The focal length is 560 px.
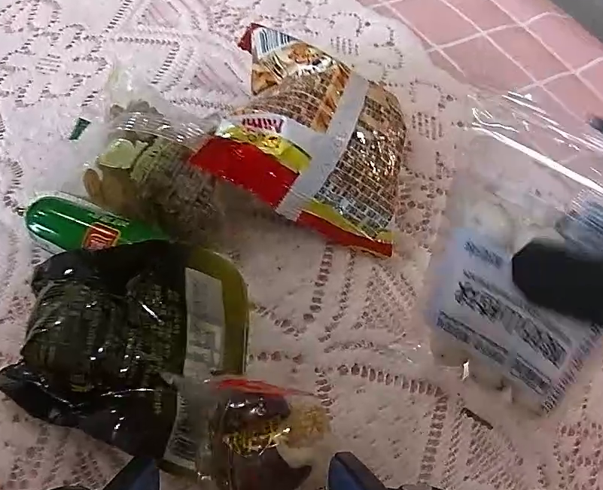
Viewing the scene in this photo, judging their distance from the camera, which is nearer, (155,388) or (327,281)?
(155,388)

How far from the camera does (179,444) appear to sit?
0.168 m

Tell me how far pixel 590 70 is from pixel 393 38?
0.425 feet

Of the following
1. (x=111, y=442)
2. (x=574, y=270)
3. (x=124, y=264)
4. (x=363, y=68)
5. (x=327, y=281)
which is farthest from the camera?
(x=363, y=68)

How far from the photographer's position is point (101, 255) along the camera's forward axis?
0.188 m

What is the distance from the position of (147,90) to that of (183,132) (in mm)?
76

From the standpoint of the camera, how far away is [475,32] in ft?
1.020

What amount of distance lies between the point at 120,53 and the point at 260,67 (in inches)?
3.84

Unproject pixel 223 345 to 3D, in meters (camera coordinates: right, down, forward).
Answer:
(-0.025, 0.032, 0.177)

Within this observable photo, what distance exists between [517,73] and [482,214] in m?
0.186

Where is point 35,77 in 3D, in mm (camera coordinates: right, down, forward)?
(-139, -95, 269)

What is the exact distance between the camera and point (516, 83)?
29.0 centimetres

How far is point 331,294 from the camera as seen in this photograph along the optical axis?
0.213m

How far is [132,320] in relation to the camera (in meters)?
0.179

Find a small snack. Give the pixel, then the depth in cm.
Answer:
[262,436], 15.1 cm

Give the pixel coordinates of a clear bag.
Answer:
(503, 297)

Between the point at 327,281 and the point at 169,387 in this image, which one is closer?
the point at 169,387

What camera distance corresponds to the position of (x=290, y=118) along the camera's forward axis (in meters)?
0.198

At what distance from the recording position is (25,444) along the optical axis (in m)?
0.174
